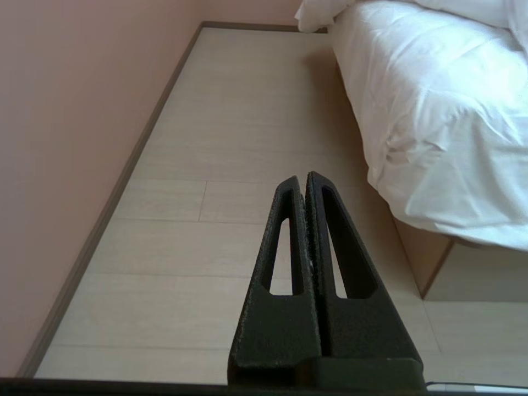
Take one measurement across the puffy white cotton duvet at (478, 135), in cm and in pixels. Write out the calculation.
Real size ≈ 41.1 cm
Opposite edges: (454, 234), (504, 30)
Apparent size = sqrt((504 - 454)^2 + (234 - 30)^2) = 210 px
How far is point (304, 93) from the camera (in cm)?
179.0
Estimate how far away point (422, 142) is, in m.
0.574
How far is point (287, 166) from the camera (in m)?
1.302
